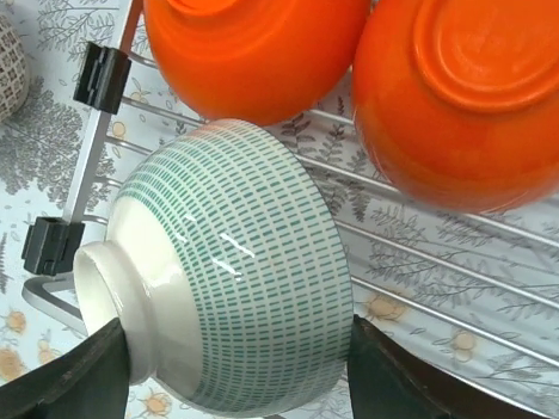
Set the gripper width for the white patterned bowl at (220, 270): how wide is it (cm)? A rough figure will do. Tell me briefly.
The white patterned bowl at (220, 270) has a width of 7 cm.
